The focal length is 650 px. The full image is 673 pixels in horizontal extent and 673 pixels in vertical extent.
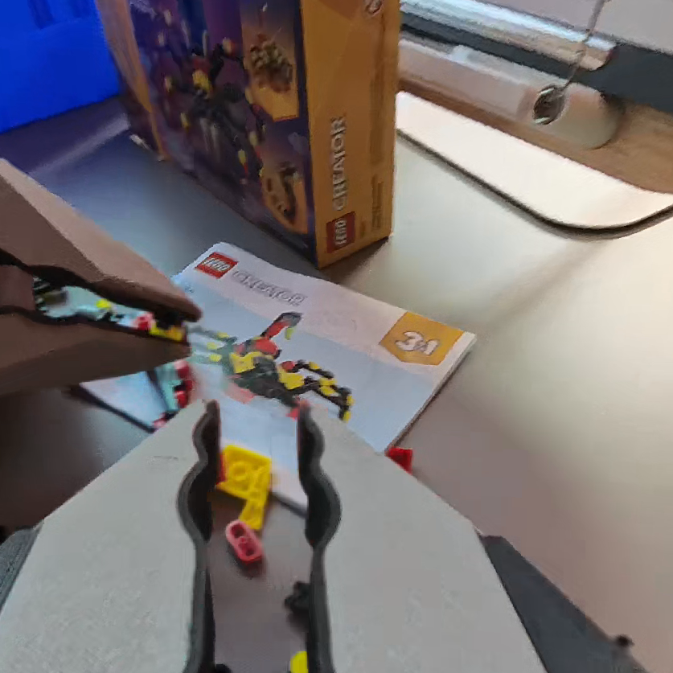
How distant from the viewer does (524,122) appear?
0.256m

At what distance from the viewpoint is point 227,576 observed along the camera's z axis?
0.186 m

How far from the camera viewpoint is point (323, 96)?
266 millimetres

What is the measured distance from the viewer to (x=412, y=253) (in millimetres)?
315

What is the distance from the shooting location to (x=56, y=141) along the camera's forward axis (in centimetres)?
43.1
